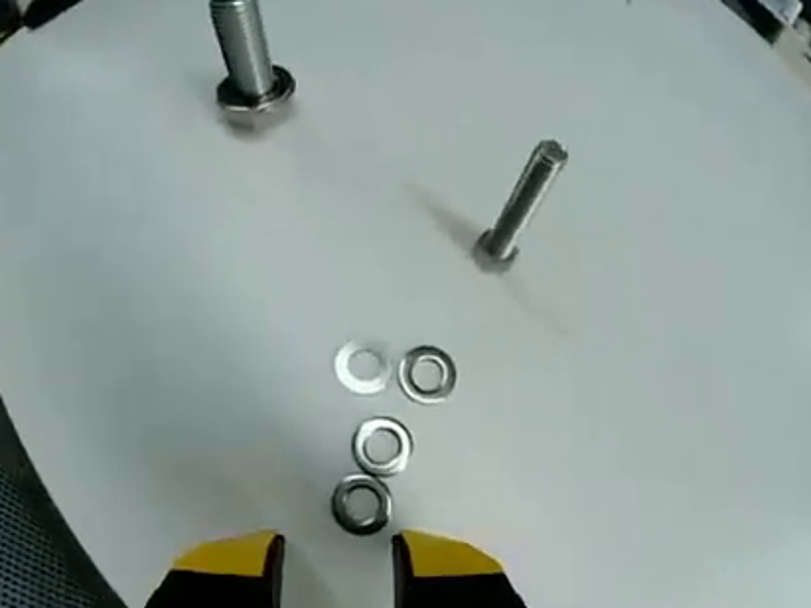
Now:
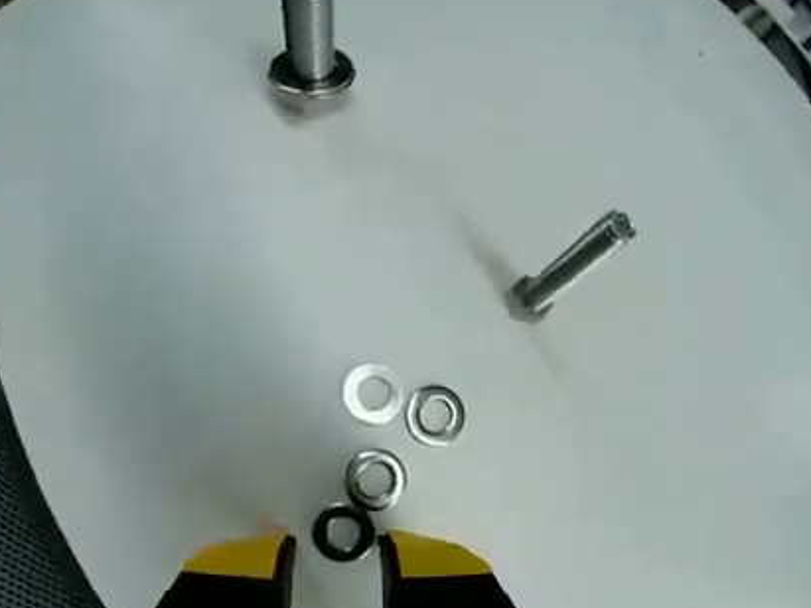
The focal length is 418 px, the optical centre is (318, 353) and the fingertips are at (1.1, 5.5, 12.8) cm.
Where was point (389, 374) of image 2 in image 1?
[375, 345]
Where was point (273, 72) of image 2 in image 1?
[220, 96]
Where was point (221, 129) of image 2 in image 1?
[181, 156]
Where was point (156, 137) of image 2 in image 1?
[122, 174]
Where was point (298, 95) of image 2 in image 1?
[247, 112]
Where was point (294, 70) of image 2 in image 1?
[239, 90]
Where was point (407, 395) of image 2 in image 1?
[395, 362]
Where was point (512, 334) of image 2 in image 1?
[485, 286]
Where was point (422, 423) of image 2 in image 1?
[416, 384]
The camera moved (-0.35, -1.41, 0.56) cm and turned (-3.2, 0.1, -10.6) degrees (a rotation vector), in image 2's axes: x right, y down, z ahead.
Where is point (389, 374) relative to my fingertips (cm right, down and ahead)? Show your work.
Same point in image 1: (375, 345)
Lens distortion: small
Corrected for the turn = (375, 345) rotated by (3.2, -0.1, 10.6) degrees = (377, 332)
Disparity in y = 332 - 374 = -42 px
Pixels from centre = 332 - 353 = -21 px
Depth = (focal length * move down - pixels from centre * move ahead) / disparity = (418 * (-1.41) - (-21) * 0.56) / (-42) = (-589.38 - (-11.76)) / (-42) = -577.62 / (-42) = 13.8 cm
Right of the camera = (x - centre x) * depth / focal length = (389 - 318) * 13.8 / 418 = 2.3 cm
Down from the camera = (y - centre y) * depth / focal length = (374 - 353) * 13.8 / 418 = 0.7 cm
Offset = (right, down, depth) - fingertips = (2.3, 0.7, 13.8) - (1.1, 5.5, 12.8) = (1.2, -4.8, 1.0) cm
Would closing now pinch that exact spot? no
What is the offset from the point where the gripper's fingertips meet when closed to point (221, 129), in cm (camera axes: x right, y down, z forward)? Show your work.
Same point in image 1: (181, 156)
Lens distortion: too large to triangulate
Estimated depth: about 16.0 cm
Right of the camera: about -4.2 cm
Down from the camera: about -9.8 cm
Offset = (right, down, depth) - fingertips = (-4.2, -9.8, 16.0) - (1.1, 5.5, 12.8) = (-5.3, -15.3, 3.2) cm
Would closing now pinch that exact spot? no
